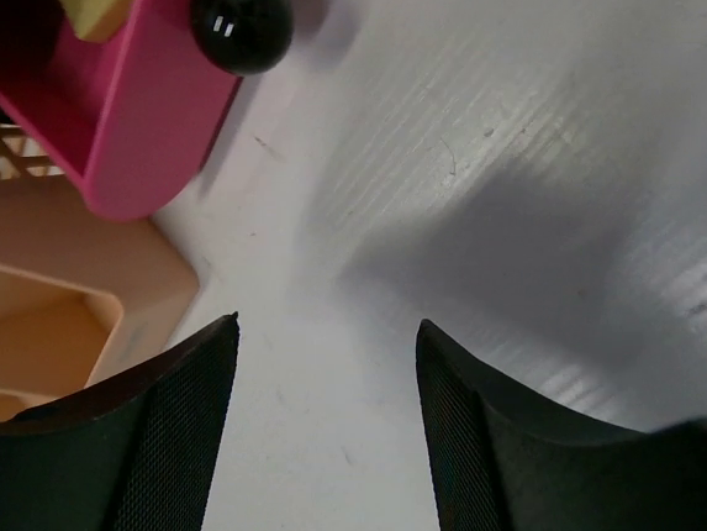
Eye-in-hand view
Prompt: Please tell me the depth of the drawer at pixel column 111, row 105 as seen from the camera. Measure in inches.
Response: 5.4 inches

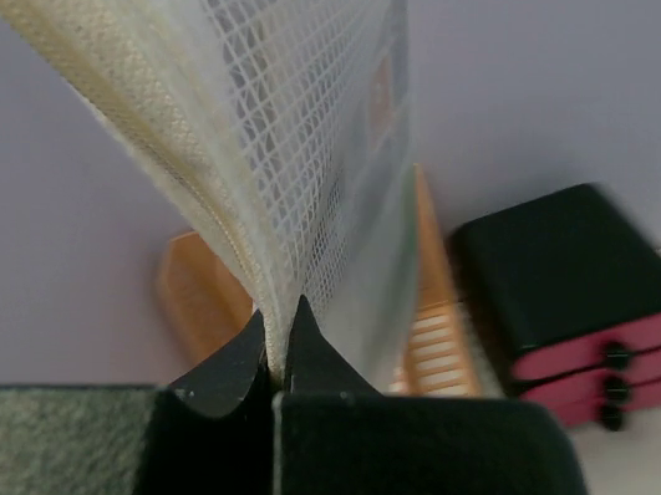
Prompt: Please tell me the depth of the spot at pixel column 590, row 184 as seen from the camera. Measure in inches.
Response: 23.1 inches

